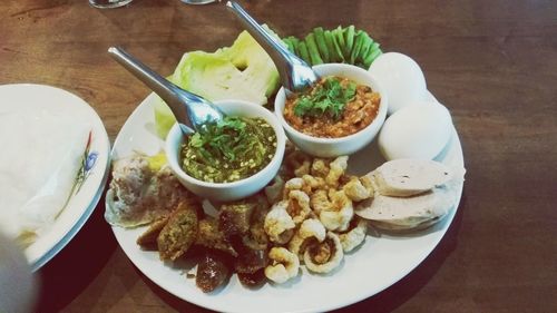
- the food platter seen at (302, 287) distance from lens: 26.6 inches
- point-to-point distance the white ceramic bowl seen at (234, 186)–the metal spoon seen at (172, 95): 3.9 inches
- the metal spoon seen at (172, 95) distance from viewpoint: 29.3 inches
